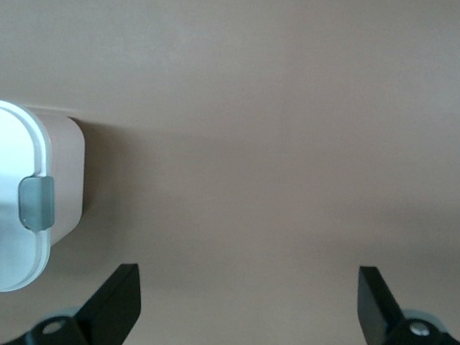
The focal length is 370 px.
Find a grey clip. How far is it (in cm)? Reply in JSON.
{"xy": [36, 201], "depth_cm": 44.0}
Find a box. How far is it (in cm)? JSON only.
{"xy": [12, 207], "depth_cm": 44.5}
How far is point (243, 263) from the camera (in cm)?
61.1
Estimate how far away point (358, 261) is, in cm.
60.7
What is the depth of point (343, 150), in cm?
58.9
